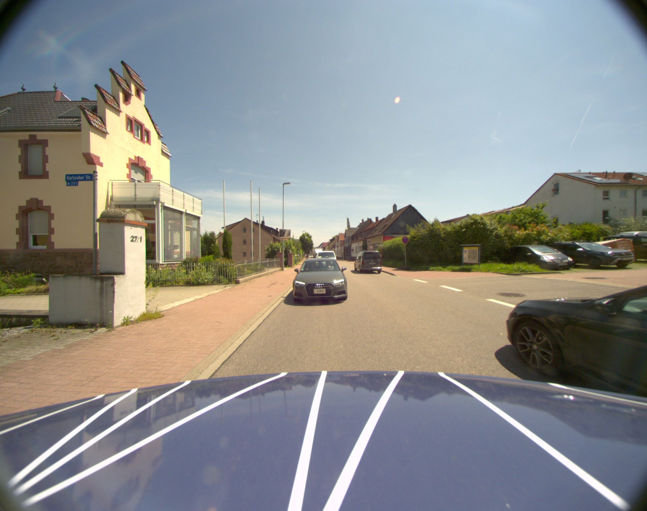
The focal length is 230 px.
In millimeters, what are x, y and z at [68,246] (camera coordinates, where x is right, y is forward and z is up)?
(-13234, 11749, 618)

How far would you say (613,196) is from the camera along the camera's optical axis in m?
31.7

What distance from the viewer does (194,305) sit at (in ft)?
23.8

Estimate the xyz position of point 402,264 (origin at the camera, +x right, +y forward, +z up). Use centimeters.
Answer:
(727, 2137, -60)

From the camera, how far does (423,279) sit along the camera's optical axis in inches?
555

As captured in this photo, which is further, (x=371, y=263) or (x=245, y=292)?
(x=371, y=263)

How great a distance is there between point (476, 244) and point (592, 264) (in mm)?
6056

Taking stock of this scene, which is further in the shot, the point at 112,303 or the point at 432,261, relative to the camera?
the point at 432,261

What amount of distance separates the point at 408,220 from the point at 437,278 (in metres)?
25.2

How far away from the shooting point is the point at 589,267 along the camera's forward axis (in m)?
13.8

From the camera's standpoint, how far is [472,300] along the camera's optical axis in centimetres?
793

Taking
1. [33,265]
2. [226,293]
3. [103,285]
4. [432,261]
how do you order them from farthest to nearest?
1. [432,261]
2. [33,265]
3. [226,293]
4. [103,285]

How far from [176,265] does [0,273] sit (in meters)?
7.98

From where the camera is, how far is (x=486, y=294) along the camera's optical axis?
8740 millimetres

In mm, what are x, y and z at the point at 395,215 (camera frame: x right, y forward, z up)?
(12760, 40844, 7679)

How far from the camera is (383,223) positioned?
43.6 meters

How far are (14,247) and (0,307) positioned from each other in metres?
6.33

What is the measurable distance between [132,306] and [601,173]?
197 ft

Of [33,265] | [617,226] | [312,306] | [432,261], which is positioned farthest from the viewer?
[617,226]

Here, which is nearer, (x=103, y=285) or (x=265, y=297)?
(x=103, y=285)

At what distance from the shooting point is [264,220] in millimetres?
57694

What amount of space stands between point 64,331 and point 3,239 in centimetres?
1392

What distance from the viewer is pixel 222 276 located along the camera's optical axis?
40.4ft
